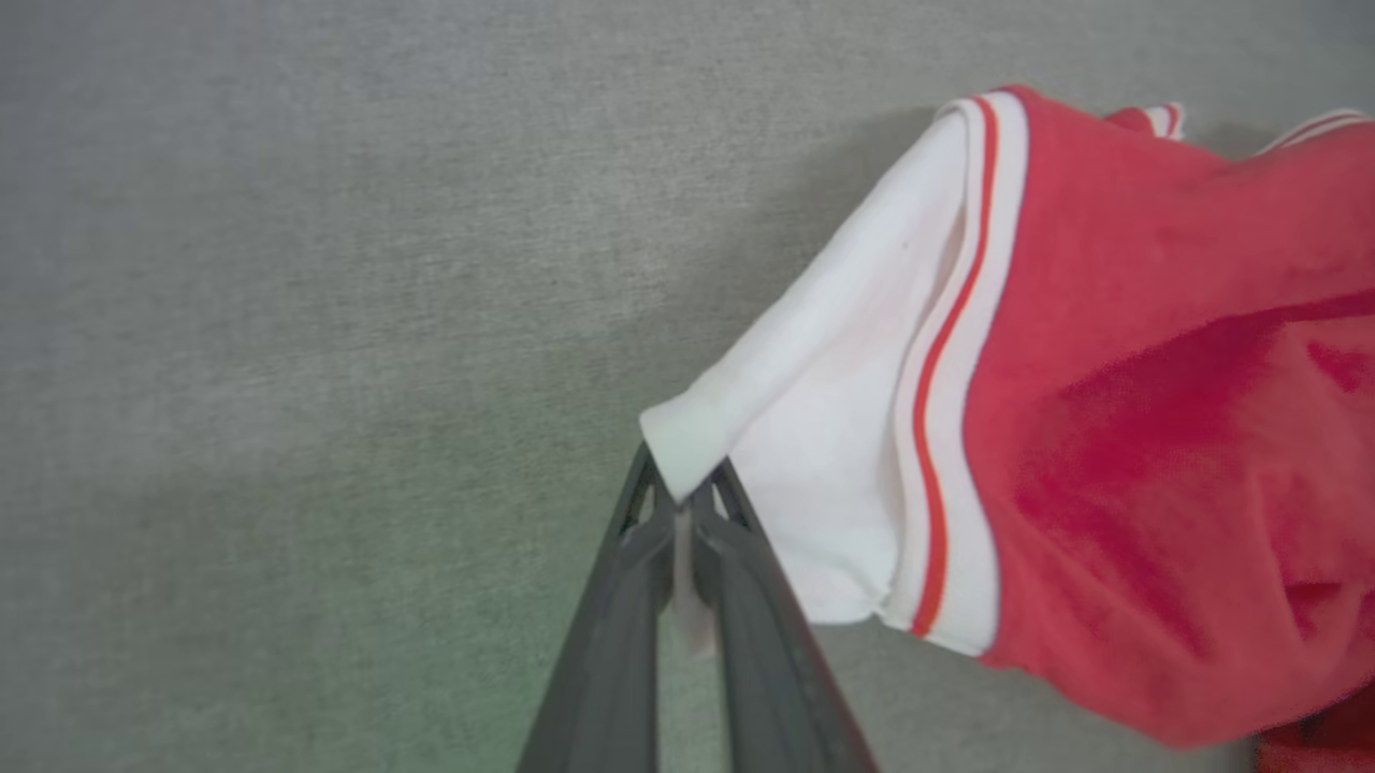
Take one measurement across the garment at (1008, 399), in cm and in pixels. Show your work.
Real size: about 15.2 cm
Endpoints: (1008, 88), (1008, 666)
Apparent size = 666 - 88 = 578 px
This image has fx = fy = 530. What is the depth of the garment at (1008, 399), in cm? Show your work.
Distance from the camera = focal length * real size / apparent size = 530 * 15.2 / 578 = 13.9 cm
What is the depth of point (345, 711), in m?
0.12
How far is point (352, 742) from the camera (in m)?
0.12
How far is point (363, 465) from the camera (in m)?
0.13
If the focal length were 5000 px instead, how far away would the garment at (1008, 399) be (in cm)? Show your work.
Distance from the camera = focal length * real size / apparent size = 5000 * 15.2 / 578 = 131.5 cm
